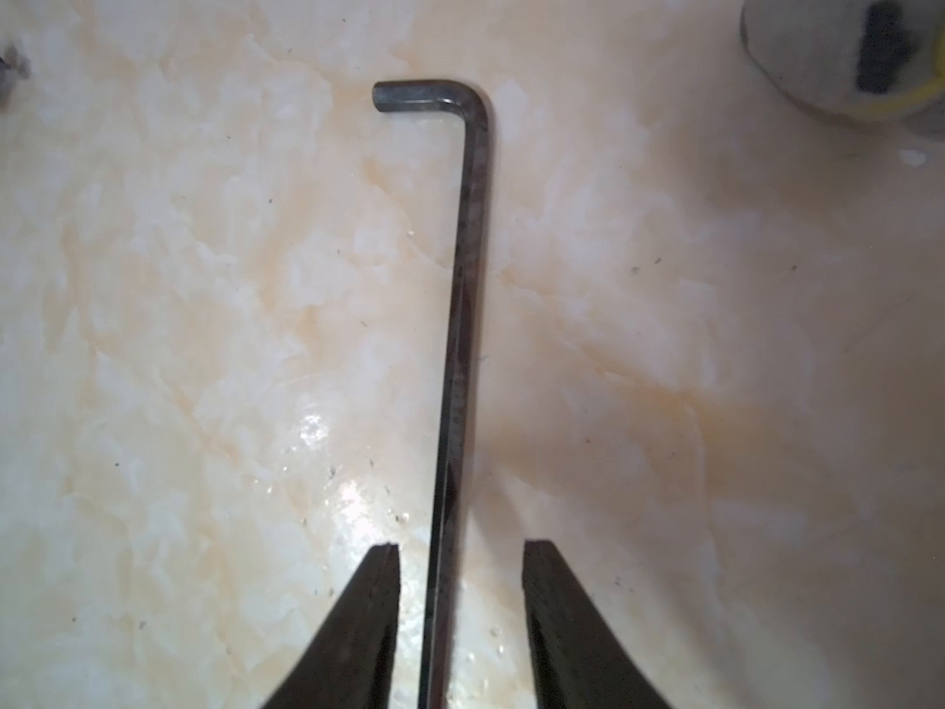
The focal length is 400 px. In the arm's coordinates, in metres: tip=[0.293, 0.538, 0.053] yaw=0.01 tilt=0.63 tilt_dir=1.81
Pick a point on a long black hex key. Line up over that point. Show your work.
Long black hex key: at (430, 94)
Where the gripper would land: (473, 534)
Gap right in the image ≈ -0.014 m
Gap up in the image ≈ 0.139 m
Image right, in the arm's axes = (cos(yaw), sin(yaw)) = (cos(0.01), sin(0.01)) = (1.000, 0.010)
Image up, in the arm's axes = (-sin(yaw), cos(yaw)) = (-0.010, 1.000)
Move = gap right × image right + gap up × image up = -0.014 × (1.000, 0.010) + 0.139 × (-0.010, 1.000) = (-0.015, 0.139) m
Target = tip + move = (0.293, 0.538) + (-0.015, 0.139) = (0.278, 0.677) m
Distance to move = √((-0.015)² + 0.139²) = 0.140 m
Lined up before moving (within 0.02 m)? 0.140 ≥ 0.02, so no
